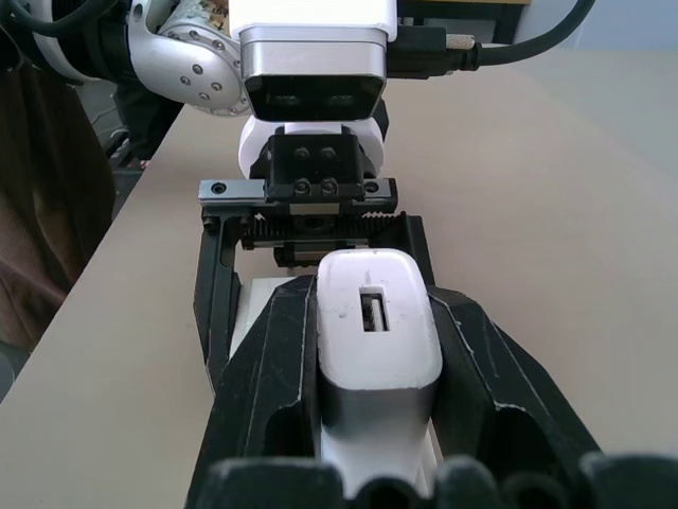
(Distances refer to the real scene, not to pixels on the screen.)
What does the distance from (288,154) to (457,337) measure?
108mm

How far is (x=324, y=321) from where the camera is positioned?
0.080m

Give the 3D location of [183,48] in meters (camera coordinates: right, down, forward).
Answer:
(-0.077, -0.106, 0.212)

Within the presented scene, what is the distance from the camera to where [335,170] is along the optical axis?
0.518 ft

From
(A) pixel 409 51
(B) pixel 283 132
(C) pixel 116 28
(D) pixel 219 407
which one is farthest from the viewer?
(C) pixel 116 28

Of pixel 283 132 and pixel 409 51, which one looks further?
pixel 283 132

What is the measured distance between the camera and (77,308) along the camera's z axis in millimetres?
193

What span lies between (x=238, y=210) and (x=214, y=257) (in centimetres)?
2.0

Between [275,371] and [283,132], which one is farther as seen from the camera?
[283,132]

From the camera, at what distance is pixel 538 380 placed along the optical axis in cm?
6.4

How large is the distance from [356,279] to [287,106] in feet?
0.250

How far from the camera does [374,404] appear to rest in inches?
2.86

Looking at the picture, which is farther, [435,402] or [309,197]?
[309,197]

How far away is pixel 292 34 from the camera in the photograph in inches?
4.48

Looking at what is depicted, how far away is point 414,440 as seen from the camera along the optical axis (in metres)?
0.080

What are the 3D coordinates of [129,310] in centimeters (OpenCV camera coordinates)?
(-9.4, 2.6, 19.1)

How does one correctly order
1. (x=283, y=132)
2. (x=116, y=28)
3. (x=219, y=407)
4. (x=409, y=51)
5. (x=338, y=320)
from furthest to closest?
(x=116, y=28) > (x=283, y=132) > (x=409, y=51) > (x=338, y=320) > (x=219, y=407)

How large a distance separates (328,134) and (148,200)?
15.7 cm

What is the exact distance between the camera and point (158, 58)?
21.8 cm

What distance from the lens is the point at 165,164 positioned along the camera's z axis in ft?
1.002

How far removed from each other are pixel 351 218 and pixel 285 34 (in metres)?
0.076

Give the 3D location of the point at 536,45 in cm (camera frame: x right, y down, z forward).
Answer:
(7.0, -7.1, 14.1)

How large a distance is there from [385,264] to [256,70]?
67mm
